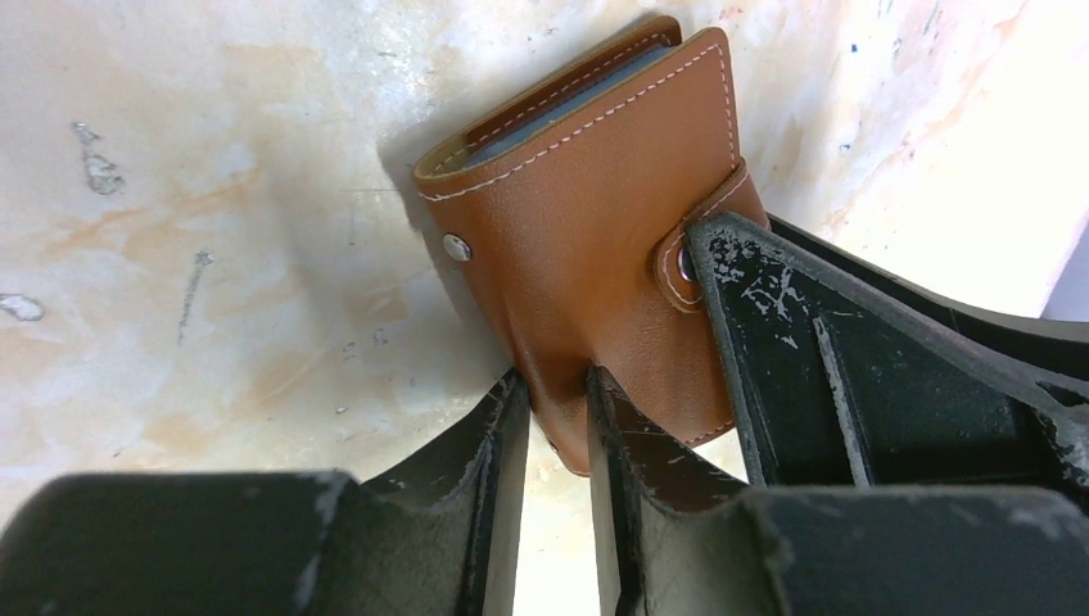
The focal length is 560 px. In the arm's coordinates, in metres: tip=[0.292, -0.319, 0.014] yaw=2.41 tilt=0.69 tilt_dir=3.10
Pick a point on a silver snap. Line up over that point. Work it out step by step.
Silver snap: pixel (459, 250)
Going straight down, the gripper lands at: (553, 379)
Offset right in the picture ≈ -0.026 m
Offset up in the picture ≈ 0.042 m
Picture right, in the arm's axes = (cos(yaw), sin(yaw)) = (cos(2.41), sin(2.41)) = (-0.744, 0.668)
Picture up, in the arm's axes = (-sin(yaw), cos(yaw)) = (-0.668, -0.744)
Move = offset right · picture right + offset up · picture up = -0.026 · (-0.744, 0.668) + 0.042 · (-0.668, -0.744) = (-0.009, -0.049) m
Target = tip + move = (0.292, -0.319) + (-0.009, -0.049) = (0.283, -0.368) m
Distance to move = √((-0.009)² + (-0.049)²) = 0.050 m
Lined up already (within 0.02 m)? 0.050 ≥ 0.02, so no
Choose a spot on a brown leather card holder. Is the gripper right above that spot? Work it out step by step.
Brown leather card holder: pixel (569, 186)
Going straight down, the gripper lands at: (553, 379)
Offset right in the picture ≈ -0.003 m
Offset up in the picture ≈ 0.054 m
Picture right, in the arm's axes = (cos(yaw), sin(yaw)) = (cos(2.41), sin(2.41)) = (-0.744, 0.668)
Picture up, in the arm's axes = (-sin(yaw), cos(yaw)) = (-0.668, -0.744)
Move = offset right · picture right + offset up · picture up = -0.003 · (-0.744, 0.668) + 0.054 · (-0.668, -0.744) = (-0.034, -0.042) m
Target = tip + move = (0.292, -0.319) + (-0.034, -0.042) = (0.258, -0.361) m
Distance to move = √((-0.034)² + (-0.042)²) = 0.054 m
Lined up (within 0.02 m)? 0.054 ≥ 0.02, so no
